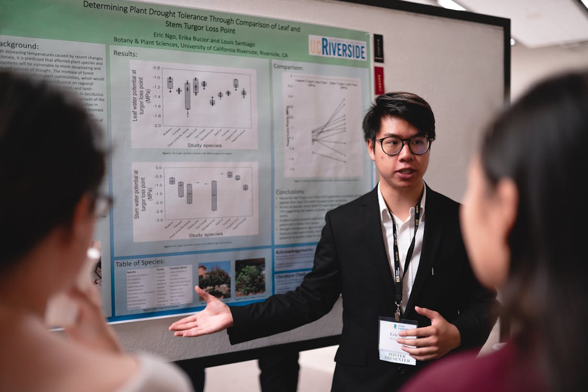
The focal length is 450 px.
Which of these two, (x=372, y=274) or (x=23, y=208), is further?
(x=372, y=274)

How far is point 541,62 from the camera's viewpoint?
7188mm

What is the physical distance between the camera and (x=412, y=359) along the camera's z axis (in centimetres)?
159

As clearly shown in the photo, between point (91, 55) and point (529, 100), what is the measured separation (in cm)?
156

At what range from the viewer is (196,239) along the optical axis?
183 cm

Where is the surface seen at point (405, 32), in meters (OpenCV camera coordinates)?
(0.57, -0.84, 2.31)

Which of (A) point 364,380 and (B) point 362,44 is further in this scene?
(B) point 362,44

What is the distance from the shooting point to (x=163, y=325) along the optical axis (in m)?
1.81

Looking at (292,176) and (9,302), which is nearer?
(9,302)

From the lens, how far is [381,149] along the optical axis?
175 cm

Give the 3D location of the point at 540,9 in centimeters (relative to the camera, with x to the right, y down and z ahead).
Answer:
(292, -221, 532)

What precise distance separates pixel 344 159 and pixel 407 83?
56 cm

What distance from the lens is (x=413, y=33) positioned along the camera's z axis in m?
2.33

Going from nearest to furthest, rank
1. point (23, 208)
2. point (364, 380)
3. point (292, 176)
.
point (23, 208)
point (364, 380)
point (292, 176)

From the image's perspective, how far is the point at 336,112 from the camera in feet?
7.00

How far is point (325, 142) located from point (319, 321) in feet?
2.78

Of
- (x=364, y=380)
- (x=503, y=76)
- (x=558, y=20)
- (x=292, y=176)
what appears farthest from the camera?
(x=558, y=20)

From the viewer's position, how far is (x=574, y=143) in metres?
0.52

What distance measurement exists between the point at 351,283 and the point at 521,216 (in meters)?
1.22

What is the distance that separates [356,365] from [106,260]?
1019 mm

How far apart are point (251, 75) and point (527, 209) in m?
1.56

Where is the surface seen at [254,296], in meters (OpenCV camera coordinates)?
(-0.17, 0.44, 1.96)

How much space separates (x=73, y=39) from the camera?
163 cm
